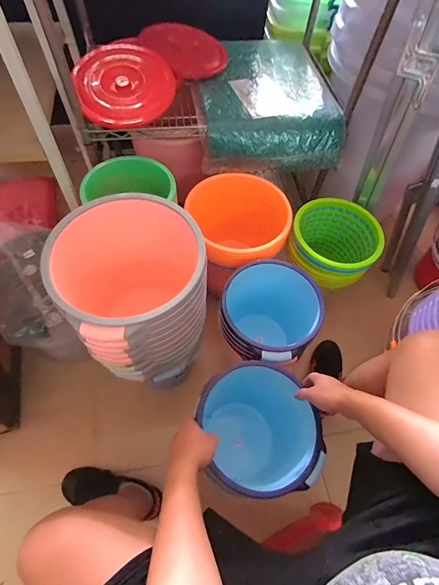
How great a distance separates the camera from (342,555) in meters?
0.423

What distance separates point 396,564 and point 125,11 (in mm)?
1593

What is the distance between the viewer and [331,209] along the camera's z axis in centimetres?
96.0

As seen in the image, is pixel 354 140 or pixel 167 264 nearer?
pixel 167 264

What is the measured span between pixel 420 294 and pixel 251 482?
64.1 cm

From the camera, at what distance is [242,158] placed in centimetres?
91.9

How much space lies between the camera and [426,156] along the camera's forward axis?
951mm

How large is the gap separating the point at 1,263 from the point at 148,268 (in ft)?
1.295

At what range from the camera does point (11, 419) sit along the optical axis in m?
0.872

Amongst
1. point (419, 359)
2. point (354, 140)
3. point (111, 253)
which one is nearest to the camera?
point (419, 359)

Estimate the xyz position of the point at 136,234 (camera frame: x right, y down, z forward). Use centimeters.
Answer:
(-16.7, -11.6, 63.7)

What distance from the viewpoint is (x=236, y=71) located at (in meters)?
1.021

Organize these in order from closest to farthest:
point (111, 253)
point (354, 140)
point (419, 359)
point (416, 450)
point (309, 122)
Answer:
1. point (416, 450)
2. point (419, 359)
3. point (111, 253)
4. point (309, 122)
5. point (354, 140)

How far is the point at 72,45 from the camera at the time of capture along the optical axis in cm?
105.7

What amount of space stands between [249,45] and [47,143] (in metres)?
0.813

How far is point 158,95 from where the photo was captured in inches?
34.33

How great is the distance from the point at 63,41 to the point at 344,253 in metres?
1.146

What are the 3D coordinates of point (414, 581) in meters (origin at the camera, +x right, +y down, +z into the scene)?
(0.190, 0.282, 0.309)

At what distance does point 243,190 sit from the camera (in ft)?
3.059

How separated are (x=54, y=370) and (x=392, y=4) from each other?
4.251 ft

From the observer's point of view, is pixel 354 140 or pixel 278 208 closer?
pixel 278 208

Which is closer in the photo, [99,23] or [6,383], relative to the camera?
[6,383]

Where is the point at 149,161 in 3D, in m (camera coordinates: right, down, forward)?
(-0.188, -0.351, 0.851)
